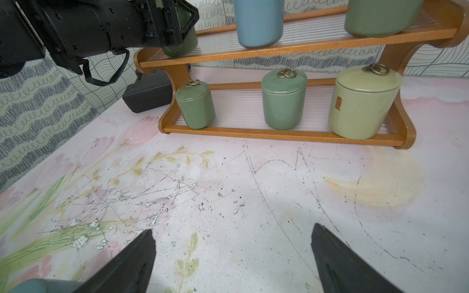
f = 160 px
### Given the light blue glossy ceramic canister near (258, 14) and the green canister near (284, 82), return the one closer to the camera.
light blue glossy ceramic canister

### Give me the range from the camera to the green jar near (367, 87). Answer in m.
0.227

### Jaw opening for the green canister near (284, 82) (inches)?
3.0

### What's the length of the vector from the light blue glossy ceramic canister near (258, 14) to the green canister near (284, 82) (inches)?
4.0

